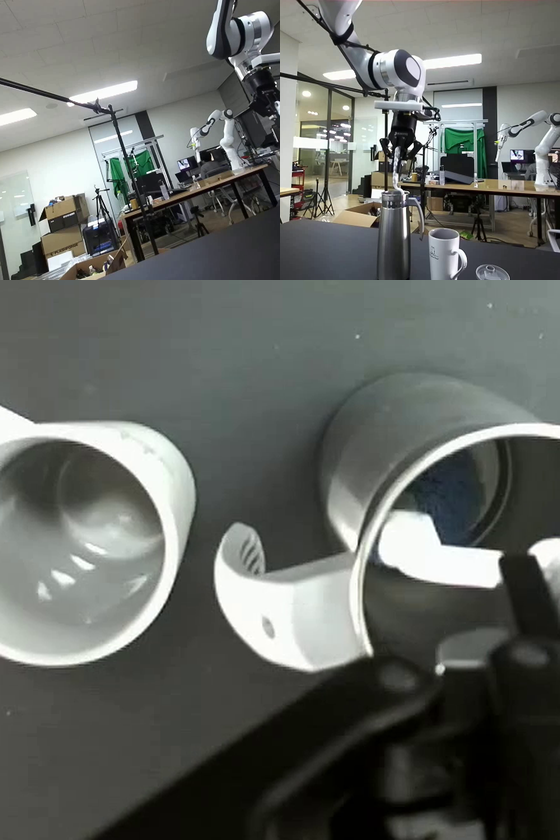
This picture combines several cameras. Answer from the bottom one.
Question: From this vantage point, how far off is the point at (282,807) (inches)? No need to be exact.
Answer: 4 in

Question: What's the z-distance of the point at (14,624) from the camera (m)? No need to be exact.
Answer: 0.36 m

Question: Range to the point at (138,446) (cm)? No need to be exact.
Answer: 37 cm

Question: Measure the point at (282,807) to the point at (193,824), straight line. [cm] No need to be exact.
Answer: 1 cm

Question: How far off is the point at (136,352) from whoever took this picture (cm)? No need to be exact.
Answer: 44 cm

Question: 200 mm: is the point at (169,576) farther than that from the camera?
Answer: Yep

